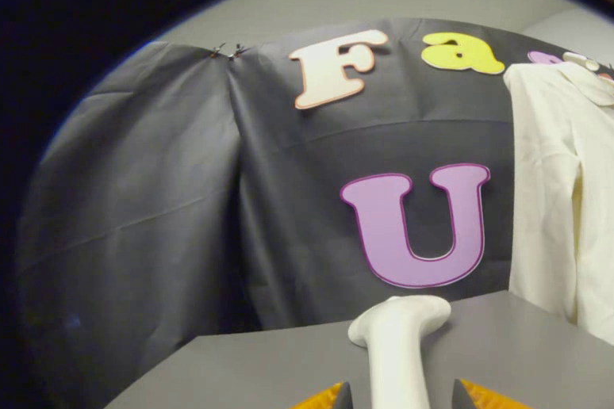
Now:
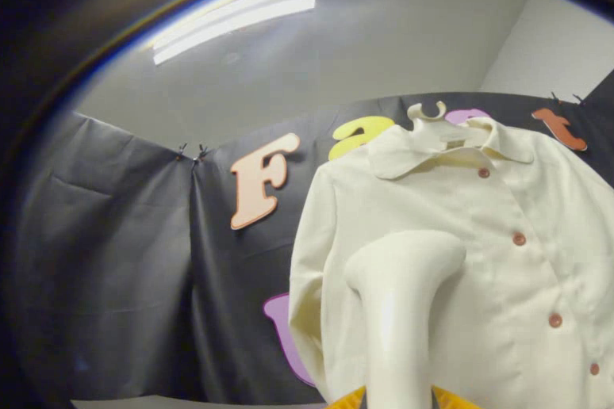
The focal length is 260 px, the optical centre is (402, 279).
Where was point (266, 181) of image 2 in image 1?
[347, 66]
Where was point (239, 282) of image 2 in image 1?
[310, 166]
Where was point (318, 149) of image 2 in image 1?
[405, 47]
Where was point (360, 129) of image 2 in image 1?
[453, 41]
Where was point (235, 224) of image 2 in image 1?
[302, 104]
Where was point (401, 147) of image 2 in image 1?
[596, 85]
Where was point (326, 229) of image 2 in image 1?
[567, 120]
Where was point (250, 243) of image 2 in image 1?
[323, 123]
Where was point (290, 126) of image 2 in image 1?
[363, 23]
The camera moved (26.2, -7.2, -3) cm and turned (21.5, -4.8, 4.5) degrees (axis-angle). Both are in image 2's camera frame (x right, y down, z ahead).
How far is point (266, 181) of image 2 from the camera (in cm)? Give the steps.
Match in image 1: (347, 66)
Lens distortion: too large to triangulate
Depth ≈ 64.4 cm
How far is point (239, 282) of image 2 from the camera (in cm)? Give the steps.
Match in image 1: (310, 166)
Lens distortion: too large to triangulate
Depth ≈ 58.8 cm
